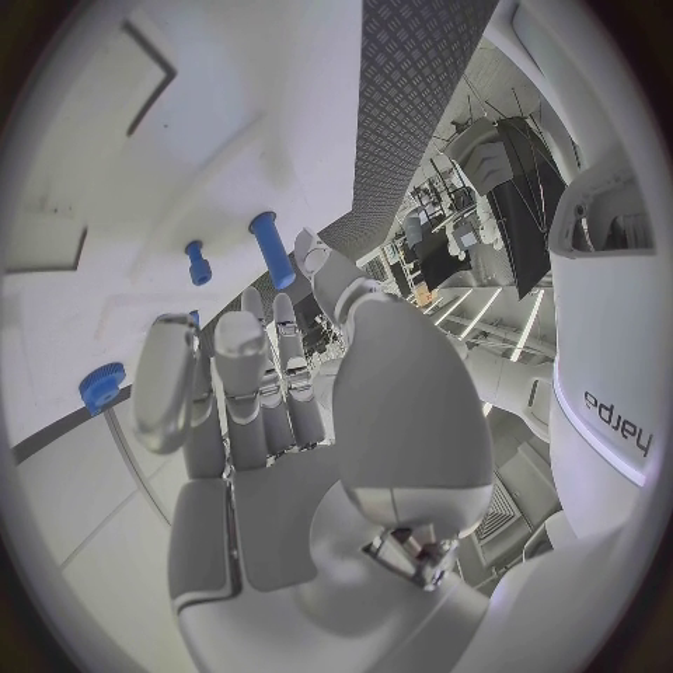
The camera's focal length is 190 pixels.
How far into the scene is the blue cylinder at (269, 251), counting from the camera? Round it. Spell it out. Twelve centimetres.
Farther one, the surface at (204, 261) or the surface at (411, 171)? The surface at (411, 171).
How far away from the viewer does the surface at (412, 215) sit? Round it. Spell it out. One hundred sixty-seven centimetres.
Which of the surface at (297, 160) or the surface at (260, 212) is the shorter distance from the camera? The surface at (297, 160).
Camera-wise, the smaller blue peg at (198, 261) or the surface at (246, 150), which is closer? The surface at (246, 150).
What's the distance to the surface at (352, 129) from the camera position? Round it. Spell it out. Nine centimetres.
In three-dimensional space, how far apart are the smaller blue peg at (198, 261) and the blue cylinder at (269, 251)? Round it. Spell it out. Five centimetres.
